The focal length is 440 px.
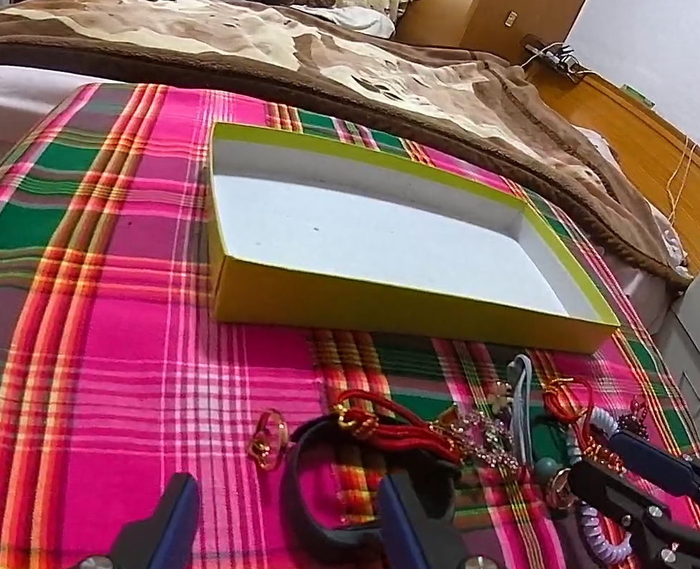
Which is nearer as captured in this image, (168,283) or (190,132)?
(168,283)

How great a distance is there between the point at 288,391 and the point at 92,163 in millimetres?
196

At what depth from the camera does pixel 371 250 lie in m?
0.27

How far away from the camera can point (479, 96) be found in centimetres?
149.0

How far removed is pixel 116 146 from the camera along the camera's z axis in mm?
262

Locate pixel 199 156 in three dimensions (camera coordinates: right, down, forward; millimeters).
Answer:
(-101, -93, 287)

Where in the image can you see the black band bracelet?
[299, 509]

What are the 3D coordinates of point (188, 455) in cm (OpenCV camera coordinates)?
(-5.4, 5.7, 13.2)

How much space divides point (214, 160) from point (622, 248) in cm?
80.6

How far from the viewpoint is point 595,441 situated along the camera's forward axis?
21.6 cm

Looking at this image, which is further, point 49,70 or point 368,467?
point 49,70

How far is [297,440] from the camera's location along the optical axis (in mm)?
142

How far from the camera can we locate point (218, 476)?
130mm

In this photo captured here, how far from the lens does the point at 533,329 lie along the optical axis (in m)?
0.25

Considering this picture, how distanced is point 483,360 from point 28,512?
0.23 metres

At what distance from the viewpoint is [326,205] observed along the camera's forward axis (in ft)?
0.94

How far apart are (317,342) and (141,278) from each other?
0.279ft

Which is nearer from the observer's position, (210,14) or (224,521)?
(224,521)
